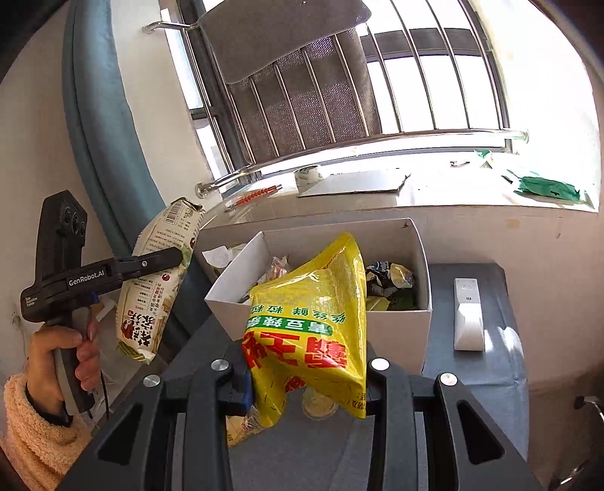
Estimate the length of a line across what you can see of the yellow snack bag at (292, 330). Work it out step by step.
Real span ≈ 4.8 cm
Endpoints: (244, 335), (366, 324)
Span in the image = sqrt((366 - 244)^2 + (335 - 324)^2) = 122 px
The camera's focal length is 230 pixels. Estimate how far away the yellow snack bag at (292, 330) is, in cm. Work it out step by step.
Distance from the camera = focal length * real span / span in the image = 230 * 4.8 / 122 = 9.0 cm
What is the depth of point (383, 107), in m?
0.638
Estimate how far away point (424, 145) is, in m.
0.722
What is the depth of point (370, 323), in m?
0.205
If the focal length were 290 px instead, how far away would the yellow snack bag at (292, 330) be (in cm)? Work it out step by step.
Distance from the camera = focal length * real span / span in the image = 290 * 4.8 / 122 = 11.4 cm
